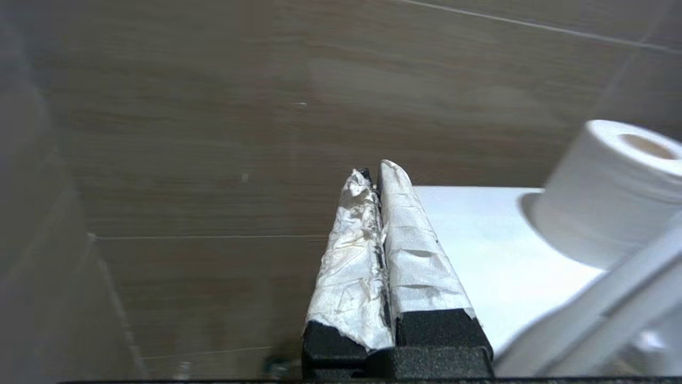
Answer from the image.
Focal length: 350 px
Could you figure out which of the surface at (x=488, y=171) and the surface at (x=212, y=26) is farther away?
The surface at (x=488, y=171) is farther.
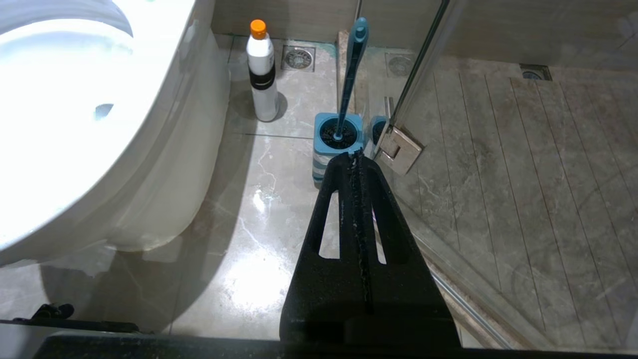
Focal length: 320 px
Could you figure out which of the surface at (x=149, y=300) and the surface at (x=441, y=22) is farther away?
The surface at (x=149, y=300) is farther.
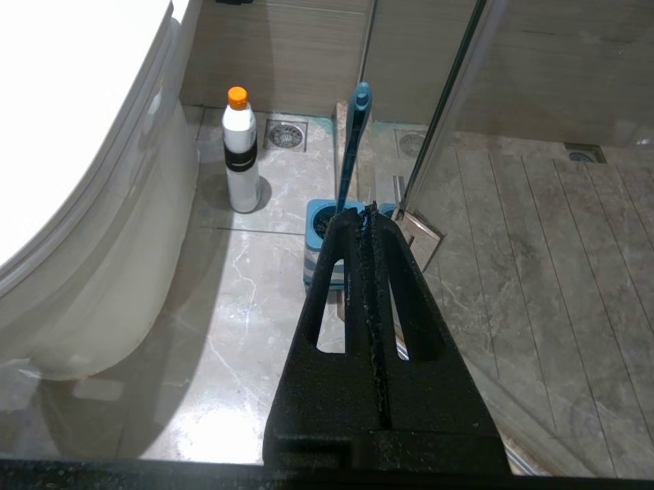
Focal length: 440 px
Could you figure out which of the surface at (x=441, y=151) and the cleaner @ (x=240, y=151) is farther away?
The cleaner @ (x=240, y=151) is farther.
